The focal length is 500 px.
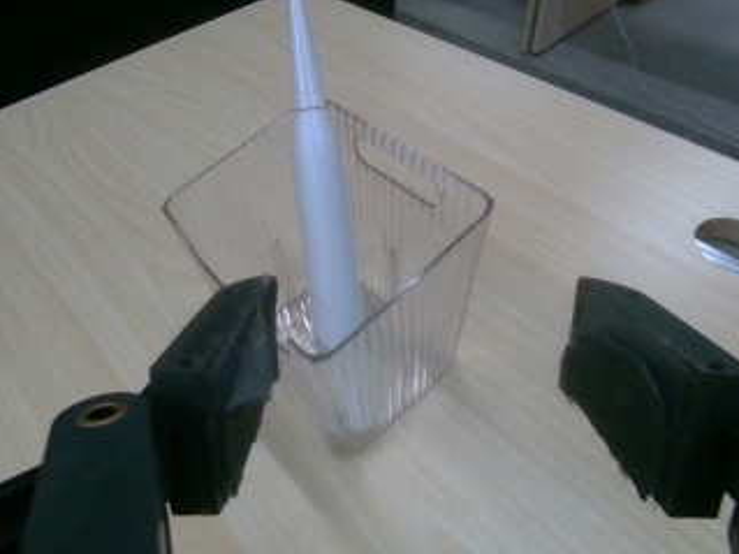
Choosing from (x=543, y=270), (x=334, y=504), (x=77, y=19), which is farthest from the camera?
(x=77, y=19)

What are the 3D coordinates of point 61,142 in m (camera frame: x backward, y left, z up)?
(-0.427, 0.261, 0.114)

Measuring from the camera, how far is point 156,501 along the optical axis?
0.050 meters

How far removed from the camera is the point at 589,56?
5.475 ft

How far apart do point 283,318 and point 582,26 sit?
1940mm

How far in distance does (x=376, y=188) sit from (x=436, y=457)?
13.3cm

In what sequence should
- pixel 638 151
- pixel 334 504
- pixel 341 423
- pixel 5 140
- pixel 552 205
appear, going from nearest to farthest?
pixel 341 423 < pixel 334 504 < pixel 552 205 < pixel 638 151 < pixel 5 140

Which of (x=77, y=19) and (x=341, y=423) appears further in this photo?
(x=77, y=19)

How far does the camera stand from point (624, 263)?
0.313 m

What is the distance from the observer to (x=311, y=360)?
160 millimetres

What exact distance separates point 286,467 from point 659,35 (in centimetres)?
204.2

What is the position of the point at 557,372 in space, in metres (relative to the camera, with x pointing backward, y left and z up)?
(-0.268, -0.101, -0.051)

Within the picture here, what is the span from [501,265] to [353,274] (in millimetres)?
124

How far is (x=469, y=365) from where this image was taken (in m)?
0.273

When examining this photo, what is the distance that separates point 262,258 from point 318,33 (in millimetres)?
352

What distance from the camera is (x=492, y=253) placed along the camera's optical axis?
0.323m

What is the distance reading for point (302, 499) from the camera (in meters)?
0.235

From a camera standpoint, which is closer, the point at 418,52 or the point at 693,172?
the point at 693,172

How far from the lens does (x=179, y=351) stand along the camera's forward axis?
72mm

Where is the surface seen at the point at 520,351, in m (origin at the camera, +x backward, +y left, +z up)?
(-0.277, -0.083, -0.041)

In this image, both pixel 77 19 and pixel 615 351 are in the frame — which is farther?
pixel 77 19

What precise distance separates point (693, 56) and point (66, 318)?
197.6cm

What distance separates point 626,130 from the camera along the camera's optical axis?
398 millimetres
